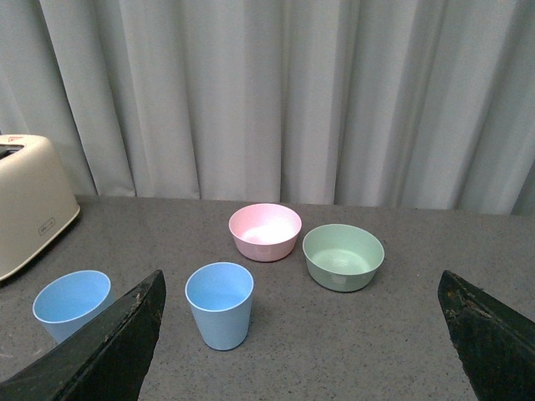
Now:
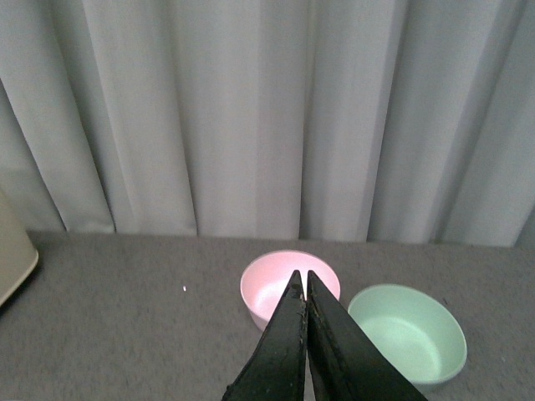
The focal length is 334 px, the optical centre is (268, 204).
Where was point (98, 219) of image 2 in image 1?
[123, 185]
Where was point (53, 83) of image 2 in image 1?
[98, 78]
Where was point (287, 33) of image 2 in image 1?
[265, 42]
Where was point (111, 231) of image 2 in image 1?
[133, 195]
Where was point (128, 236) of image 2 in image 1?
[146, 199]
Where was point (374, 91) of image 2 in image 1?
[329, 84]
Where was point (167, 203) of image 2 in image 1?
[177, 171]
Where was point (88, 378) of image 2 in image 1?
[119, 280]
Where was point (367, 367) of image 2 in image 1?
on the gripper
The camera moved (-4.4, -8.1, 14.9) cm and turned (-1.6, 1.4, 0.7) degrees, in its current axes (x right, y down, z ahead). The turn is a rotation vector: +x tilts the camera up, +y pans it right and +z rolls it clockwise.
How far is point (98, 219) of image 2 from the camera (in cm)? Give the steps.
In image 1: (123, 185)
Lens distortion: small
With the camera's turn undone = (123, 185) rotated by (1.6, -1.4, -0.7) degrees = (113, 177)
Shift in y = 177 - 219 = -42 px
Pixels from centre = 177 - 204 = -27 px
Depth = (focal length · move down - pixels from centre · move ahead) / shift = (334 · (-8.1) - (-27) · 14.9) / (-42) = (-2705.4 - (-402.3)) / (-42) = -2303.1 / (-42) = 54.8 cm
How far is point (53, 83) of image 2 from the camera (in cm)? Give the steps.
In image 1: (98, 78)
Lens distortion: small
With the camera's turn undone = (98, 78) rotated by (1.6, -1.4, -0.7) degrees = (84, 68)
Shift in x = 84 - 53 = 31 px
Pixels from centre = 84 - 268 = -184 px
Depth = (focal length · move right - pixels from centre · move ahead) / shift = (334 · (-4.4) - (-184) · 14.9) / 31 = (-1469.6 - (-2741.6)) / 31 = 1272 / 31 = 41.0 cm
